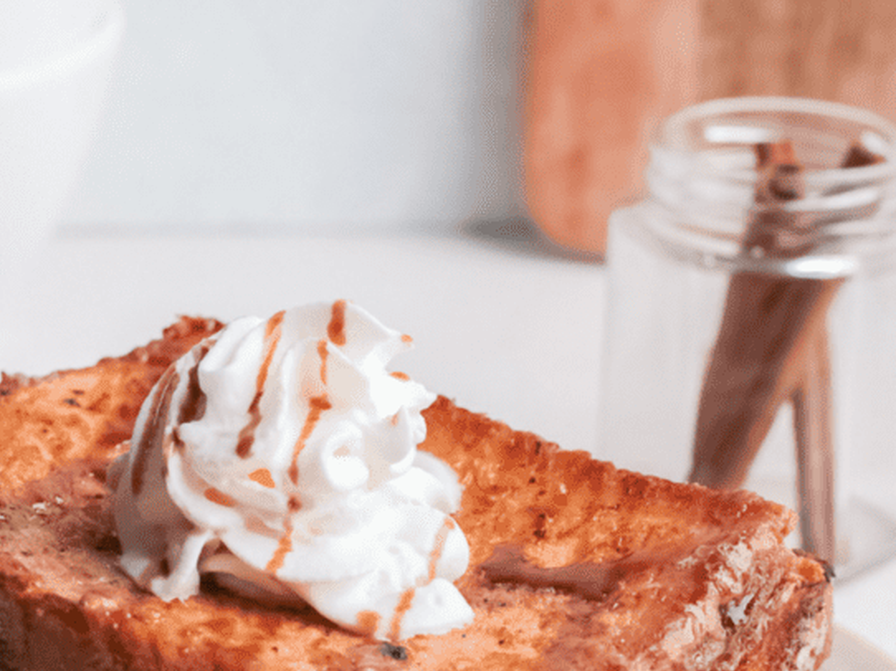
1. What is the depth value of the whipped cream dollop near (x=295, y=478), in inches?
Estimated at 16.2 inches.
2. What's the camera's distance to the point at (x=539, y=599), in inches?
Roughly 16.4 inches from the viewpoint.
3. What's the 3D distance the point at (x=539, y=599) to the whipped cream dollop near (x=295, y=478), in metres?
Estimated: 0.039 metres.
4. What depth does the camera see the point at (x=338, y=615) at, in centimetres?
About 40.6 centimetres.
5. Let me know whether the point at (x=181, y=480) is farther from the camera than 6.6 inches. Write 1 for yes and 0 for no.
1
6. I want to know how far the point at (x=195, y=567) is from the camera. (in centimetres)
41.1 centimetres from the camera.
